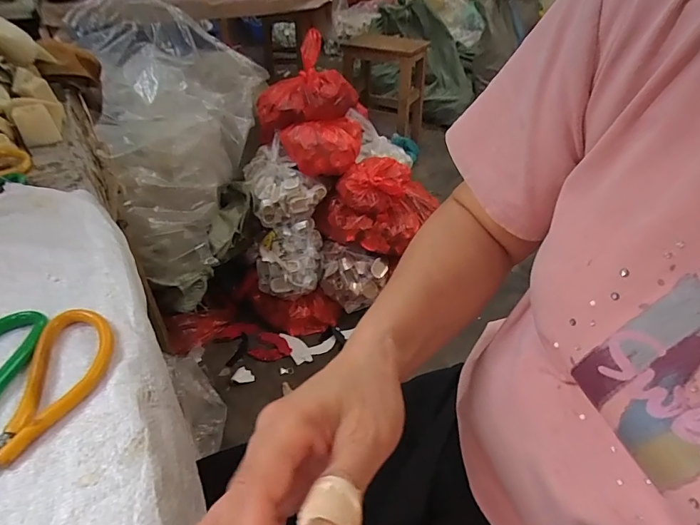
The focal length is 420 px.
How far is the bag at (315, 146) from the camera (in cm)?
112.2
